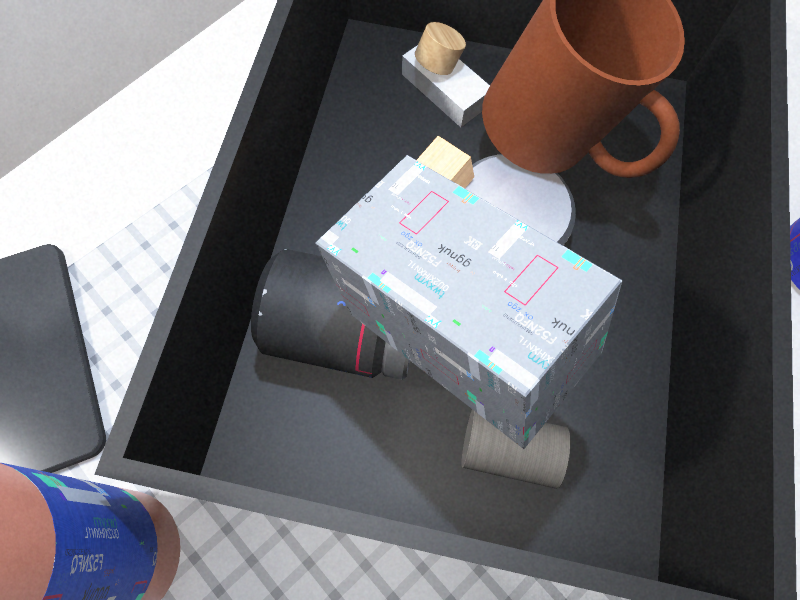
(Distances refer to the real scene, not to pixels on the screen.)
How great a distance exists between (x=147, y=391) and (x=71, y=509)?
0.184 feet

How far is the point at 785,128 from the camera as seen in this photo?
1.124ft

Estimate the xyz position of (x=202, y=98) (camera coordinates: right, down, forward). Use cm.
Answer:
(-15.6, -15.9, 48.8)

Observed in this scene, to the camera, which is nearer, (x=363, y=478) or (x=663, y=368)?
(x=363, y=478)

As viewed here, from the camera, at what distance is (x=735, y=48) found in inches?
16.35

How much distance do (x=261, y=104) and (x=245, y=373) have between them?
169mm

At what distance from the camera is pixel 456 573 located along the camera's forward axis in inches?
14.43

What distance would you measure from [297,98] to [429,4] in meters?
0.149

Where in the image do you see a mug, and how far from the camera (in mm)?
(578, 99), 346 mm

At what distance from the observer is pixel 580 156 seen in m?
0.411

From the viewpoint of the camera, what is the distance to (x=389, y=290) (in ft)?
0.880

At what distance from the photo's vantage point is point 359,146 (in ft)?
1.545

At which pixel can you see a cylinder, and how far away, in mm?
[513,459], 355 mm

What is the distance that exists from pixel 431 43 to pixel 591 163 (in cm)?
14.9

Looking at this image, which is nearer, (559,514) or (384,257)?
(384,257)

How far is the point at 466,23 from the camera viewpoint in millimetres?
495

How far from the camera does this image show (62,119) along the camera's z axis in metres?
0.707

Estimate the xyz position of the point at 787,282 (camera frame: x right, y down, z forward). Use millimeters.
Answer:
(193, -9, 308)
